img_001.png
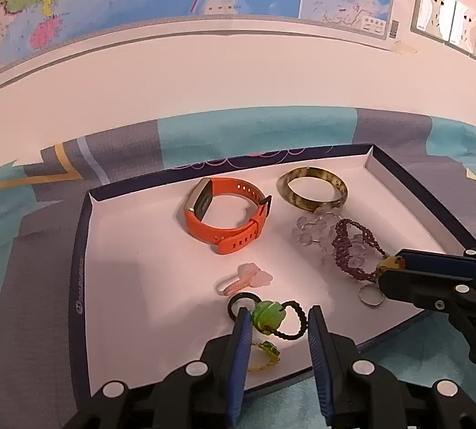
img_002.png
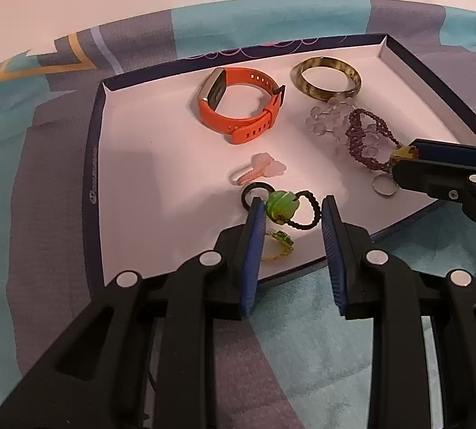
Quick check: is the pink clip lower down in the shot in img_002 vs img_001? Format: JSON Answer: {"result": "no"}
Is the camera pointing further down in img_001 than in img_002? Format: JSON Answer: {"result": "no"}
